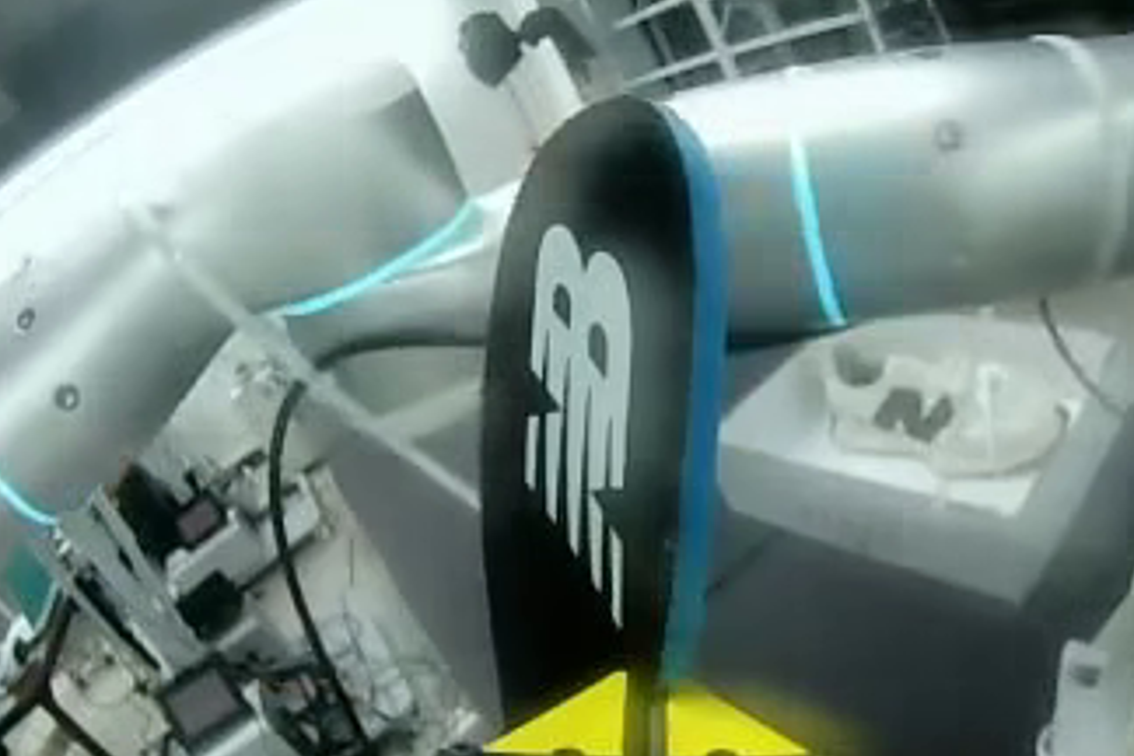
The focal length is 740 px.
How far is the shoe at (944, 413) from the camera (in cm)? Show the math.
Real size ≈ 12.1 cm
Opposite edges: (937, 469), (952, 354)
Size in the image = √((952 - 937)² + (469 - 354)²) = 116 px
Depth = focal length · real size / size in the image = 740 · 12.1 / 116 = 77.2 cm
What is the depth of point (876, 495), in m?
0.629
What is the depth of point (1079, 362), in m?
0.669
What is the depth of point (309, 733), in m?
1.831
